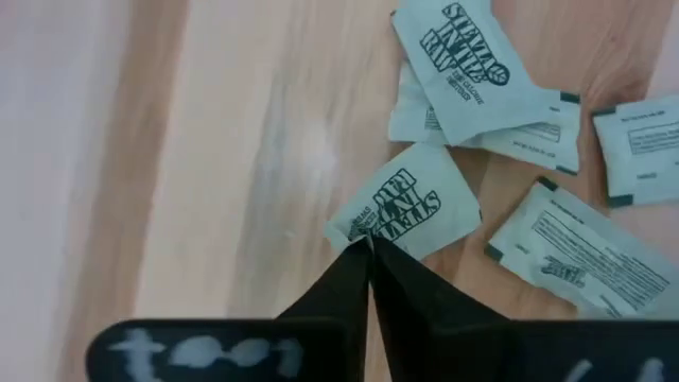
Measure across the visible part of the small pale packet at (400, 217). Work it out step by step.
True size ≈ 3.1 cm
Edges: (374, 175), (425, 256)
Size in the image = √((425 − 374)² + (256 − 175)²) = 96 px
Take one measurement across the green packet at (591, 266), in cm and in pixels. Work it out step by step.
True size ≈ 2.9 cm
Edges: (569, 300), (618, 228)
Size in the image = √((618 − 569)² + (300 − 228)²) = 87 px
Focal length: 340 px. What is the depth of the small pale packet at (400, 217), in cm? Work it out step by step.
Distance = focal length × true size ÷ size in the image = 340 × 3.1 ÷ 96 = 11.0 cm
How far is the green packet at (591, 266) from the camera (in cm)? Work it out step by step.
Distance = focal length × true size ÷ size in the image = 340 × 2.9 ÷ 87 = 11.3 cm
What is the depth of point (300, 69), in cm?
13.0
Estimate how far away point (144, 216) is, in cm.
14.5
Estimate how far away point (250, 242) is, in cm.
13.7
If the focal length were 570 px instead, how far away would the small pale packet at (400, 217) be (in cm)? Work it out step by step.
Distance = focal length × true size ÷ size in the image = 570 × 3.1 ÷ 96 = 18.4 cm
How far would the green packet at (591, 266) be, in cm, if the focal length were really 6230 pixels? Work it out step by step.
Distance = focal length × true size ÷ size in the image = 6230 × 2.9 ÷ 87 = 207.7 cm
